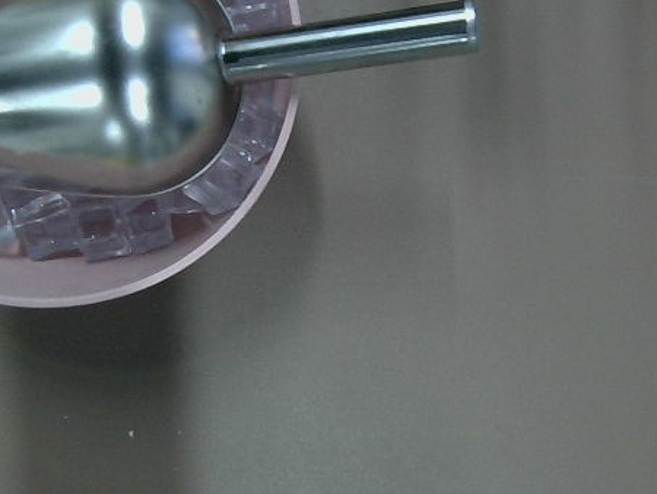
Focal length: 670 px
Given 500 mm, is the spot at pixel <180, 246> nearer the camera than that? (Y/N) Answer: Y
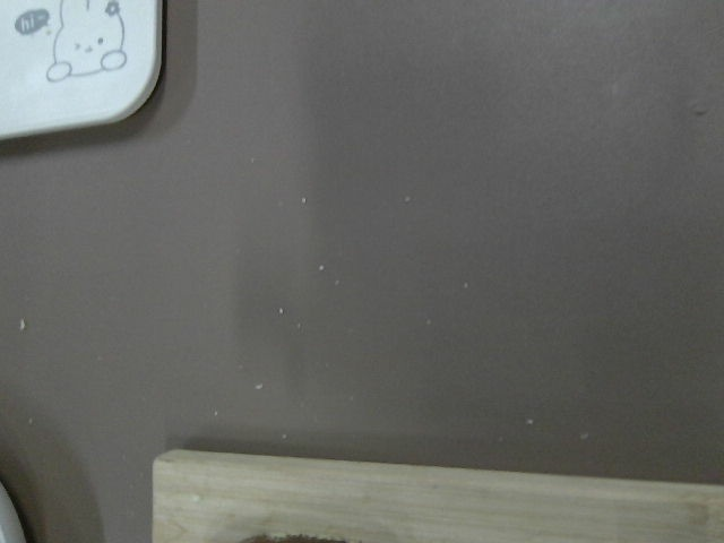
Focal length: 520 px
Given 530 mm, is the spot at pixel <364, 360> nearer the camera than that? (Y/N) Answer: Y
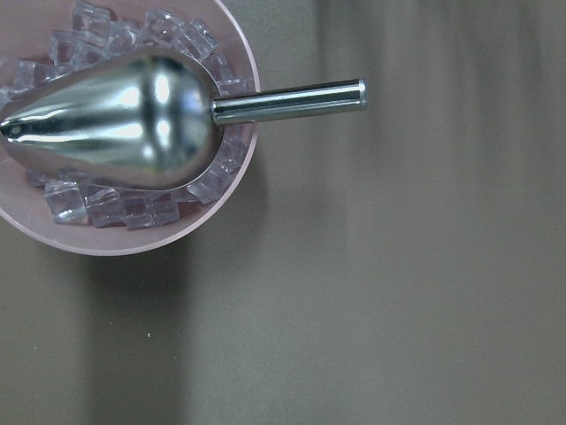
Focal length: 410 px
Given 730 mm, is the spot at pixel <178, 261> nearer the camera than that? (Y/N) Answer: Y
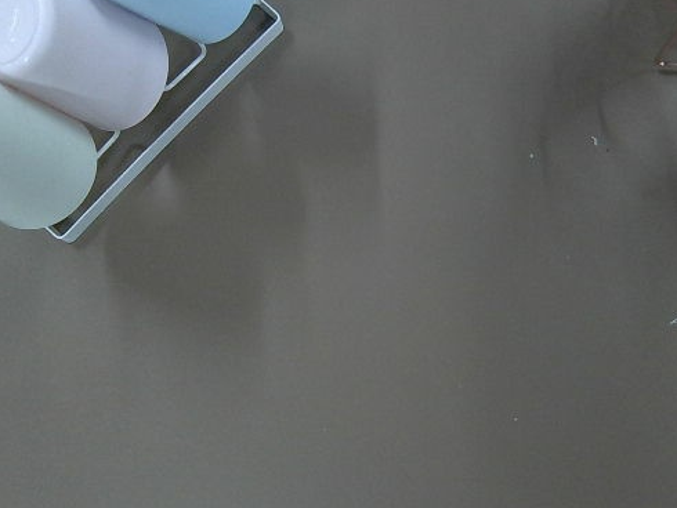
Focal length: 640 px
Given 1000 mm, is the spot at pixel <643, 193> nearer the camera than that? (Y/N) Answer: Y
